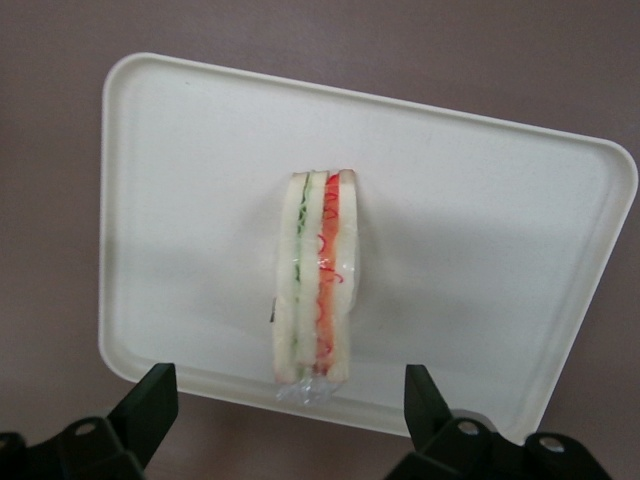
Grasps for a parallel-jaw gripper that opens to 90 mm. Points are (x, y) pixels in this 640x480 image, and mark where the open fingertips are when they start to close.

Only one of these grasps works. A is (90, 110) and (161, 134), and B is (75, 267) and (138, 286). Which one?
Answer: B

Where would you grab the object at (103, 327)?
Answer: [[91, 232], [122, 236]]

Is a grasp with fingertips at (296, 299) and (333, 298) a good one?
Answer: No

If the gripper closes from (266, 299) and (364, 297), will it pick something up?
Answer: Yes

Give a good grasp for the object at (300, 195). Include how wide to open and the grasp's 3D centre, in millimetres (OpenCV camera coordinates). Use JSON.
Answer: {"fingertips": [[260, 288], [369, 292]], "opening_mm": 68, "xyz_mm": [-5, 28, 240]}

